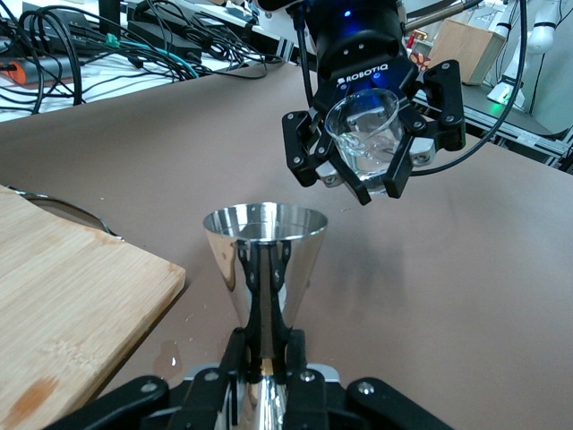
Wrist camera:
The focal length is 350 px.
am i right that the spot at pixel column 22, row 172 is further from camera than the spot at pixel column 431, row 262 Nope.
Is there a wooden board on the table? Yes, a light wooden board lies on the left side of the table.
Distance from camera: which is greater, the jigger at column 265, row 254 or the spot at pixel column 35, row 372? spot at pixel column 35, row 372
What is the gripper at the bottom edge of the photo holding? It is holding a shiny metal jigger between its black fingers.
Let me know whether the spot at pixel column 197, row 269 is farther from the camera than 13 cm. Yep.
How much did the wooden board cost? I can't tell the board's price from the photo.
